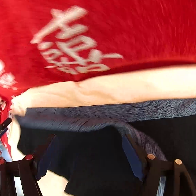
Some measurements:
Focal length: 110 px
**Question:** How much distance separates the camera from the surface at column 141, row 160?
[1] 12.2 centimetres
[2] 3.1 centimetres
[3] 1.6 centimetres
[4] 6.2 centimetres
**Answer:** [4] 6.2 centimetres

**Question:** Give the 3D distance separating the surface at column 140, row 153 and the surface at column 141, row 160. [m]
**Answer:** 0.008 metres

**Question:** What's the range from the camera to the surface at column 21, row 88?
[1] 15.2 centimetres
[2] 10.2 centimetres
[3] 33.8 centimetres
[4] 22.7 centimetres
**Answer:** [3] 33.8 centimetres

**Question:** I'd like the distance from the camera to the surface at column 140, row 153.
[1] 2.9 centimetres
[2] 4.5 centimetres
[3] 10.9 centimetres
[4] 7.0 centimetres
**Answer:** [4] 7.0 centimetres

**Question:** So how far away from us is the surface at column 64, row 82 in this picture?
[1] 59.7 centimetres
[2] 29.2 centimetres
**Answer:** [2] 29.2 centimetres

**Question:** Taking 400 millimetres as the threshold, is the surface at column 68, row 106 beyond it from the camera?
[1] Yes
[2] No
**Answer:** [2] No

